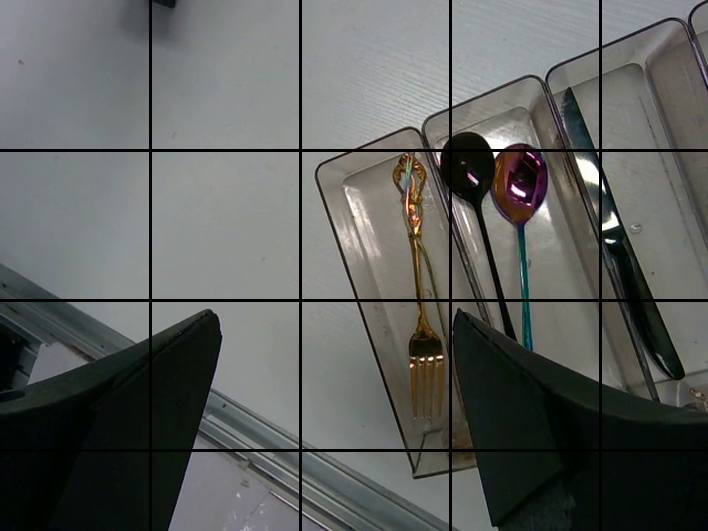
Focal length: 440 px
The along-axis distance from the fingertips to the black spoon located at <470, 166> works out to 7.1 in.
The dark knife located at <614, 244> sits 9.9 in from the gripper's fingertips.
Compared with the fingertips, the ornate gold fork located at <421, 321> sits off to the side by 2.3 in to the right.
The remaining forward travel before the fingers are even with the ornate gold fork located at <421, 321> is 4.2 in.
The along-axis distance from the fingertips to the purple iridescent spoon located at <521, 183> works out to 6.4 in.
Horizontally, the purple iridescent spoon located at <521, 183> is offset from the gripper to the right.
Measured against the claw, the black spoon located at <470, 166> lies right.
